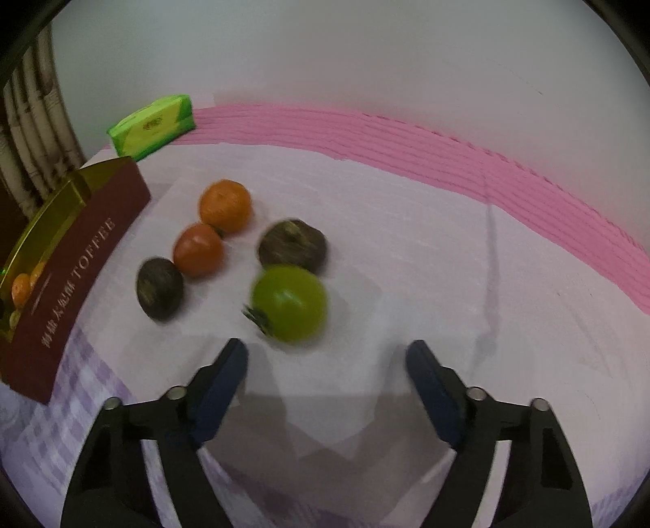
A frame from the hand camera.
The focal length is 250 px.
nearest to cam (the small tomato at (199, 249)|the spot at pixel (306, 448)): The spot at pixel (306, 448)
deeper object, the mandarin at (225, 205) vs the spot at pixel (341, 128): The spot at pixel (341, 128)
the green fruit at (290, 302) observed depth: 0.10 m
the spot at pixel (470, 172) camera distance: 0.22 m
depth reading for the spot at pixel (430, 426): 0.10 m
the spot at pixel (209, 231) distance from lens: 0.13 m
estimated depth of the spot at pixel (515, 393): 0.10 m
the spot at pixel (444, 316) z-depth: 0.13 m
